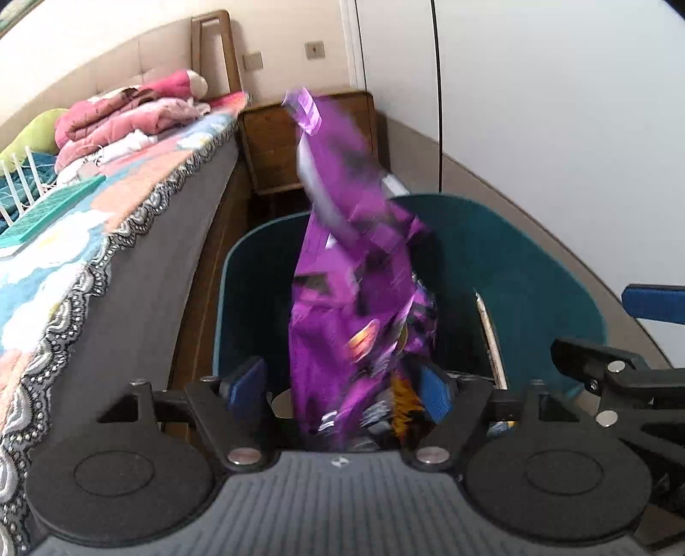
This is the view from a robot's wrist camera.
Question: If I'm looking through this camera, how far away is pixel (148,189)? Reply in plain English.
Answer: The camera is separated from pixel (148,189) by 40.0 centimetres.

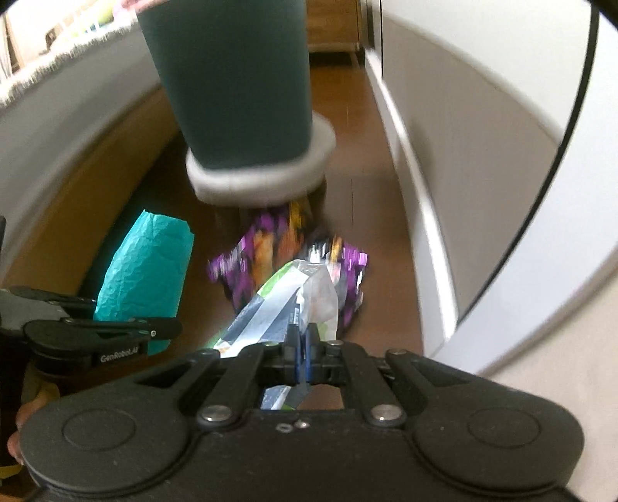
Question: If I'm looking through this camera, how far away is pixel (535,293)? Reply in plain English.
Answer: The camera is separated from pixel (535,293) by 12.3 centimetres.

